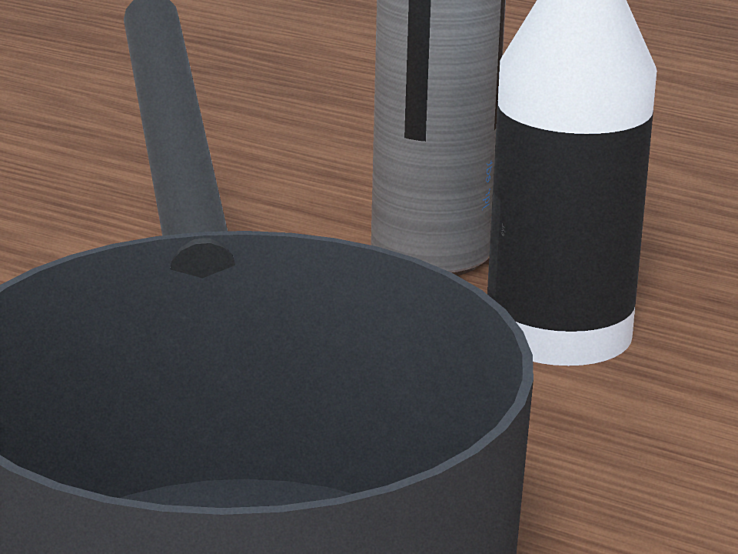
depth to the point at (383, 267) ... 60.1 centimetres.
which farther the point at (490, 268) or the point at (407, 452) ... The point at (490, 268).
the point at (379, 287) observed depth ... 60.5 centimetres.
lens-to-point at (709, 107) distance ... 100.4 centimetres.
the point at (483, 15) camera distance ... 75.6 centimetres.
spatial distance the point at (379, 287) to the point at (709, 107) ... 44.7 centimetres.
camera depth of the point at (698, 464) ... 67.0 centimetres.
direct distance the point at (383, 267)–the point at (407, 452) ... 6.4 centimetres.
